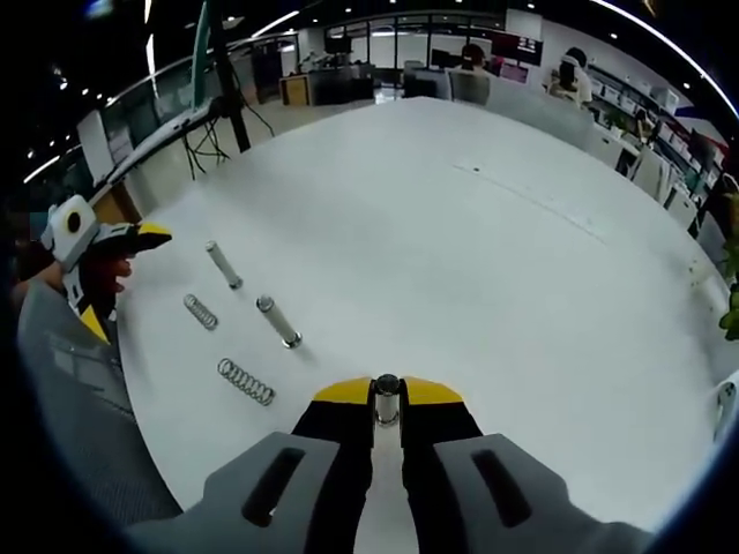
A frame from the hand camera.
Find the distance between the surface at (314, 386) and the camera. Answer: 16.1 centimeters
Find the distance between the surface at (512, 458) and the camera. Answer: 4.2 centimeters
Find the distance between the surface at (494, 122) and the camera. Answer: 61.8 centimeters
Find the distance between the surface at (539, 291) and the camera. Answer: 20.5 centimeters
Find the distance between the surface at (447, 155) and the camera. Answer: 40.9 centimeters
